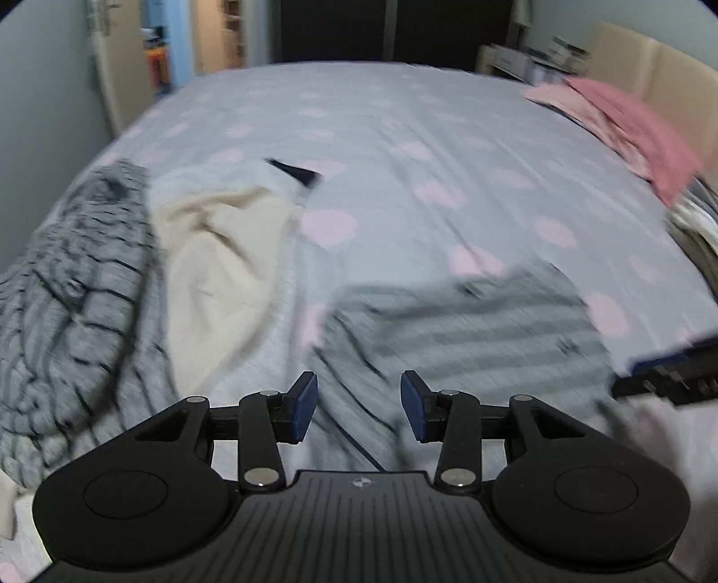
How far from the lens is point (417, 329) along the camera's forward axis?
0.924 feet

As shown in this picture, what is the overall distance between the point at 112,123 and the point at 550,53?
8.589 ft

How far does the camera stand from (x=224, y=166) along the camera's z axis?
0.415 meters

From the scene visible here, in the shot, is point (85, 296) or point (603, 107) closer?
point (85, 296)

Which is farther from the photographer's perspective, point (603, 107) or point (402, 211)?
point (603, 107)

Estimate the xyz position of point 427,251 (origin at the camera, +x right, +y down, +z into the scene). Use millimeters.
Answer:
(70, -56, 365)

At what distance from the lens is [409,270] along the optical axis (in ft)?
1.131

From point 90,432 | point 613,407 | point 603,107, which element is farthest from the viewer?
point 603,107

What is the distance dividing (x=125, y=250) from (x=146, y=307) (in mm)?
47

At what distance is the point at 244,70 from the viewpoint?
3.348ft

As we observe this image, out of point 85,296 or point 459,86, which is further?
point 459,86

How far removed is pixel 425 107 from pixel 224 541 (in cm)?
86.7

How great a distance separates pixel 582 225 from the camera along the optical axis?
438mm

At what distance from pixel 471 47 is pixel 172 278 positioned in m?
2.449

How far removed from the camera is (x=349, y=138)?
1.821ft

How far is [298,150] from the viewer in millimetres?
520

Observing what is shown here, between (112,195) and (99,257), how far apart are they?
151 mm

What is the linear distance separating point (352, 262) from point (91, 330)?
0.253 meters

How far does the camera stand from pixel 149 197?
1.145 ft

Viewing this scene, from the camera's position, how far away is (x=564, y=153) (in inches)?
25.20

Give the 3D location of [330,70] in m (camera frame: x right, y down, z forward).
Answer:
(-0.116, -0.812, 0.970)

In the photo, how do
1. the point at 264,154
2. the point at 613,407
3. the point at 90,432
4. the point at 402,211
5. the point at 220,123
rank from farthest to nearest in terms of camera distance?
the point at 220,123, the point at 264,154, the point at 402,211, the point at 613,407, the point at 90,432

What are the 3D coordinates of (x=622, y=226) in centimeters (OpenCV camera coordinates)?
(46.1, -13.4, 45.6)
